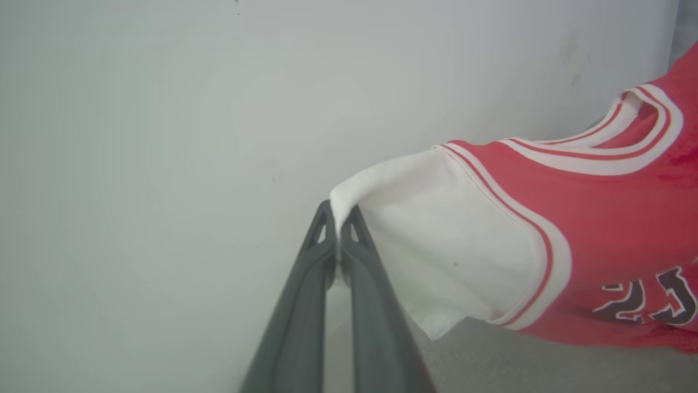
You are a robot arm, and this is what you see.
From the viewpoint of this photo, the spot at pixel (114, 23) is 26.1 centimeters away.
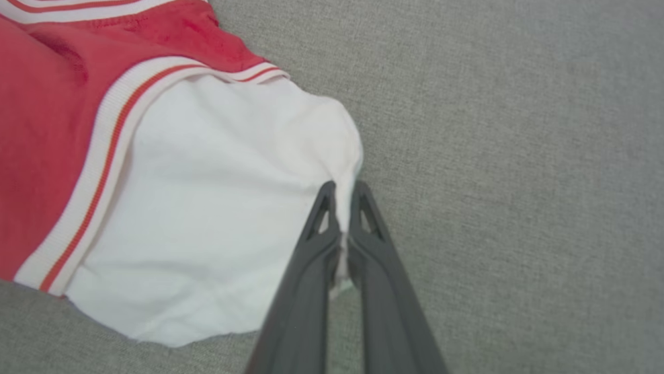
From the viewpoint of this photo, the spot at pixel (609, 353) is 15.6 centimeters away.
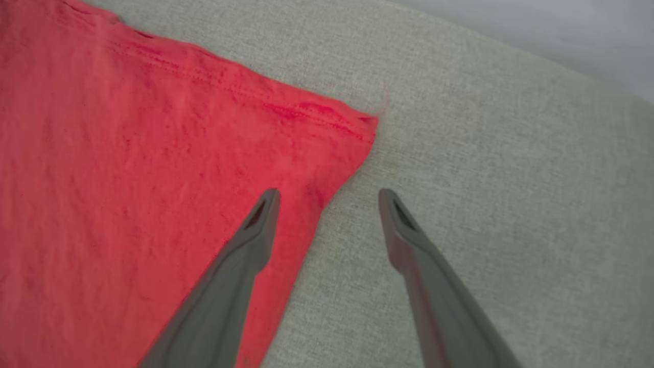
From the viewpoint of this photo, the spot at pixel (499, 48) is 16.2 centimeters away.
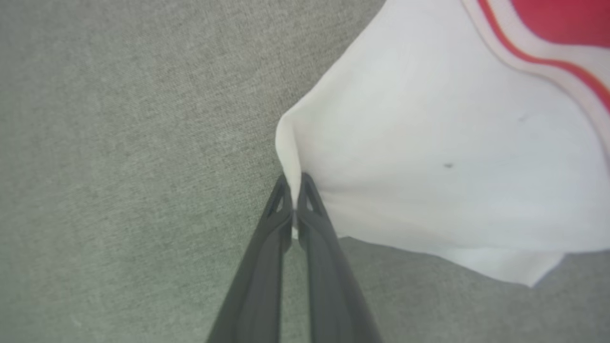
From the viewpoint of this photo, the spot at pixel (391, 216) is 9.8 centimeters away.
